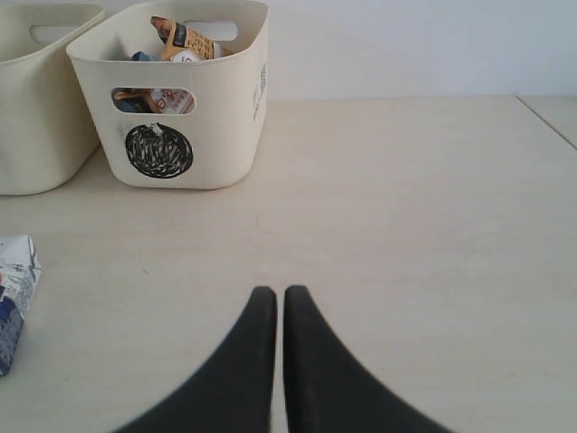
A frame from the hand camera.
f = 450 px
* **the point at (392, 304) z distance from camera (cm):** 34.6
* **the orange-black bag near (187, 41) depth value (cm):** 45.9
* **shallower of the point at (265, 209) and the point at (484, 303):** point at (484, 303)
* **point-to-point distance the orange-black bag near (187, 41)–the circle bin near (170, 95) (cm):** 7.4
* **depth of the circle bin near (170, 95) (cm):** 42.7
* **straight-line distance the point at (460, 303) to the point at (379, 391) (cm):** 30.1
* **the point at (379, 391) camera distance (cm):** 7.2
